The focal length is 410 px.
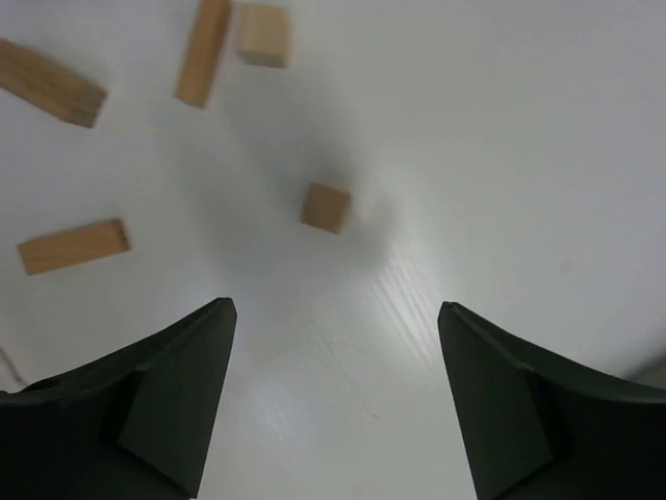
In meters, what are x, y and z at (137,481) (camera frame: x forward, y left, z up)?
(0.083, 0.042, -0.047)

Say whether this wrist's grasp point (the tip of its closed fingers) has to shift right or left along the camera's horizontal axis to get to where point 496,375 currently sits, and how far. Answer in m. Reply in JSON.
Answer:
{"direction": "right", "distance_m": 0.041}

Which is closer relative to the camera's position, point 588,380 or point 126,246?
point 588,380

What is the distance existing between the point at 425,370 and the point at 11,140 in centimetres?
35.7

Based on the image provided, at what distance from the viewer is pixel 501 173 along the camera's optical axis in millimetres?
305

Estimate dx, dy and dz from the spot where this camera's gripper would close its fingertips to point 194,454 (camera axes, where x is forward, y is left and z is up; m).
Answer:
(-0.034, 0.039, -0.035)

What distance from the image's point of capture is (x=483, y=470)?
0.355 feet

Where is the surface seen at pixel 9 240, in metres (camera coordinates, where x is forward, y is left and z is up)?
(0.308, 0.252, 0.011)

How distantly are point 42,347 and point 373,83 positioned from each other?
12.85 inches

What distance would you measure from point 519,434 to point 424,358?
24.4cm

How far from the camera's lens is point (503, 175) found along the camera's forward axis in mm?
305

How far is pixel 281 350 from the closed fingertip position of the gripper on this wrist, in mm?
187

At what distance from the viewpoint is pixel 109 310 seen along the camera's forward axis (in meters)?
0.317

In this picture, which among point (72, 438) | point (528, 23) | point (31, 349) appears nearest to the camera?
point (72, 438)

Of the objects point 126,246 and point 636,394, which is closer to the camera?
point 636,394

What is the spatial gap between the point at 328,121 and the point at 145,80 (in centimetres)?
13.6

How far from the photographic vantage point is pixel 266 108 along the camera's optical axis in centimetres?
29.7

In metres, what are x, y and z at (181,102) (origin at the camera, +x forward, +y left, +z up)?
(0.296, 0.116, 0.111)

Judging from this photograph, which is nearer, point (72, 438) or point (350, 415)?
point (72, 438)

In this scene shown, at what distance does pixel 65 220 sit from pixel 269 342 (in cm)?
18.0

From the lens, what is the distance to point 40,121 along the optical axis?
0.297 metres

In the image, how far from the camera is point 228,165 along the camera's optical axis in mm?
302

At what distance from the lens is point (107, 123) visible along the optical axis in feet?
0.975

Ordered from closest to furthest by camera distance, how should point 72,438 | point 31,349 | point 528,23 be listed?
point 72,438, point 528,23, point 31,349

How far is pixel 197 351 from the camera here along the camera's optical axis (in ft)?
0.380

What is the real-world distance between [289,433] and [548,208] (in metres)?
0.270

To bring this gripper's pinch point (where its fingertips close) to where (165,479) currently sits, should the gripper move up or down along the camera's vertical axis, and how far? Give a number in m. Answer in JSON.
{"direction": "down", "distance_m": 0.032}
